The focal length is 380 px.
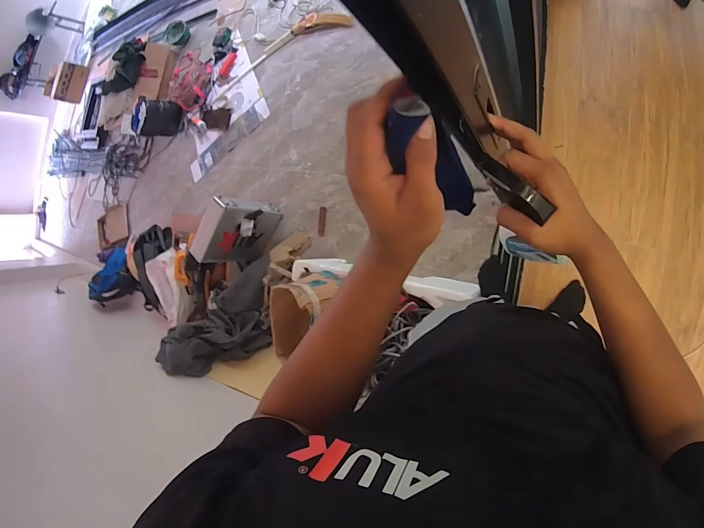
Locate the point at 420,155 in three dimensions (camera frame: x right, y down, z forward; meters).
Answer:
(0.046, -0.076, 0.256)

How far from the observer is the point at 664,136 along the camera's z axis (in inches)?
38.82

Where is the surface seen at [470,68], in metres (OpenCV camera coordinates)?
(0.088, -0.156, 0.263)

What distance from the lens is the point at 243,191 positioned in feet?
6.692

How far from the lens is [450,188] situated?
0.279 metres

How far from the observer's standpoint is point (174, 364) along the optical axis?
143.0 cm

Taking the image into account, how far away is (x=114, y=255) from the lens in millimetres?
2494

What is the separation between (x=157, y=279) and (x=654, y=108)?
2.420 meters

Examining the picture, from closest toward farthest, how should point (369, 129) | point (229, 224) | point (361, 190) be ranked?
1. point (369, 129)
2. point (361, 190)
3. point (229, 224)

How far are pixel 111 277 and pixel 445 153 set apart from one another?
2.556 metres

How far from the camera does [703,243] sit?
0.932m

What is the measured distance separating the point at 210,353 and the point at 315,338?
4.734ft

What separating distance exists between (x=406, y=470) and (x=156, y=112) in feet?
8.340

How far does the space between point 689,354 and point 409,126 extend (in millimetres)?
1454

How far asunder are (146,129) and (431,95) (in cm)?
243.0

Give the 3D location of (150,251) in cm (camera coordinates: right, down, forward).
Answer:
(-122.2, -8.4, 207.9)

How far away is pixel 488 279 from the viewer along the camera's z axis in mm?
1317

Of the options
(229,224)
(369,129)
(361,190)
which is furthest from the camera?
(229,224)

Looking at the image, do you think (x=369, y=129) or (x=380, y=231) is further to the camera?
(x=380, y=231)

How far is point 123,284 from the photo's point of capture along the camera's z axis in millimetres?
2177

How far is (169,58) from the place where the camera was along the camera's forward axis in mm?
2231
